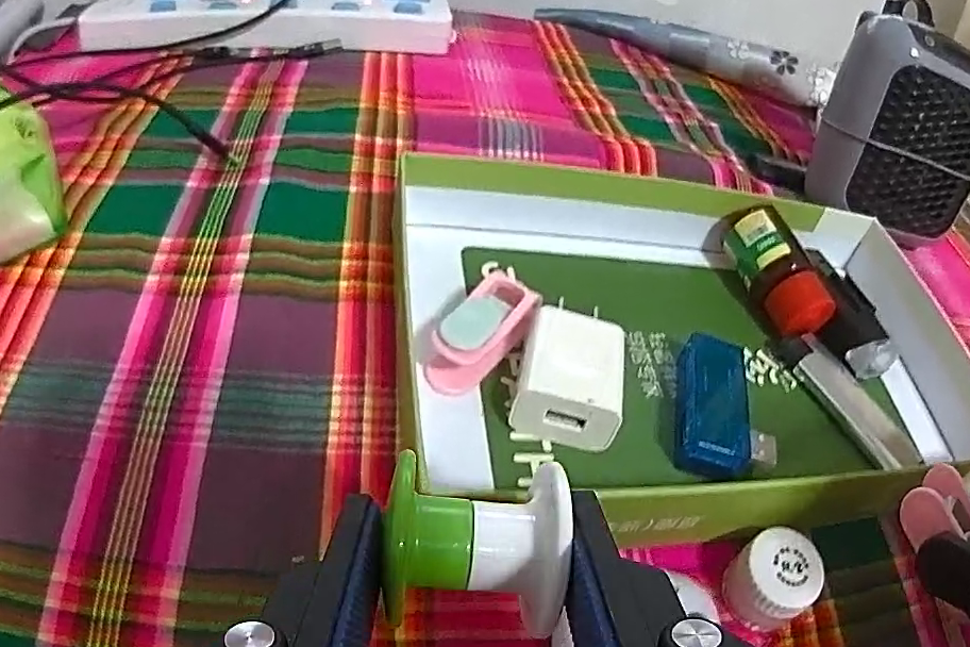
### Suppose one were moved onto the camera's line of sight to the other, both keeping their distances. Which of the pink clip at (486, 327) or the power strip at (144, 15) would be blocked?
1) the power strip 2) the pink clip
1

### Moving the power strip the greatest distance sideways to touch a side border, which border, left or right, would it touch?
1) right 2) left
1

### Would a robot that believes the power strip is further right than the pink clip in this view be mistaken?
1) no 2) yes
2

